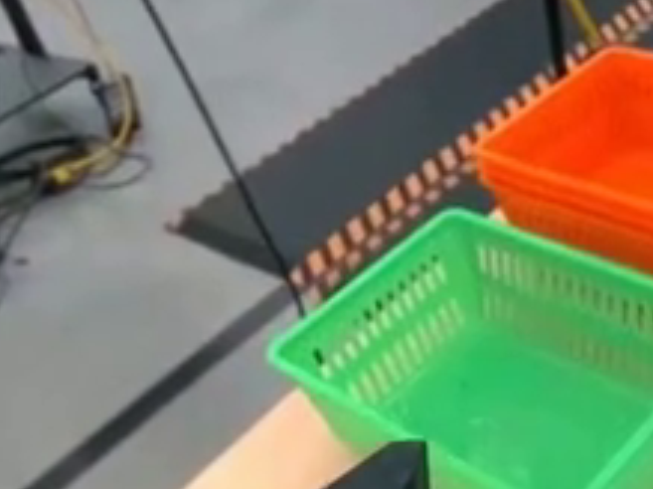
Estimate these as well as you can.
From the viewpoint of this photo, the green basket at (520,383) is 0.4 m away.
